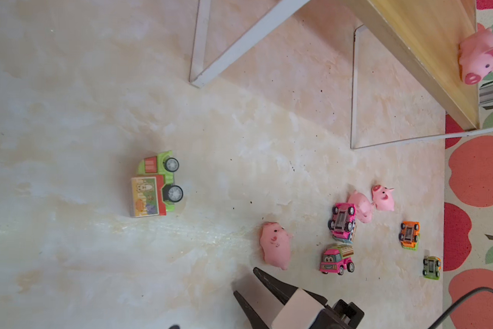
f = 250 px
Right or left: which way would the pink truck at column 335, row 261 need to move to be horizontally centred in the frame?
Left
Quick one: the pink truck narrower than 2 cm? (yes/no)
No
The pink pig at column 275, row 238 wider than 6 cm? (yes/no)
No
